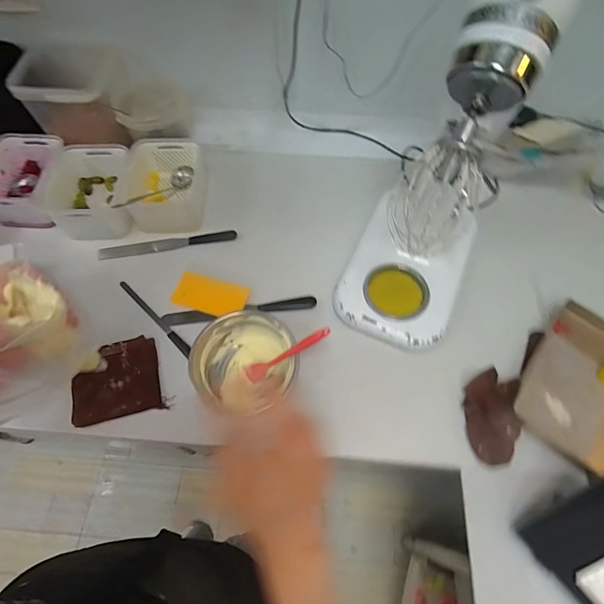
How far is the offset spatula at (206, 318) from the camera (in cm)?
77.4
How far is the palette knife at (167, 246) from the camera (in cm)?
86.9
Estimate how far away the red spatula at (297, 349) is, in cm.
67.7
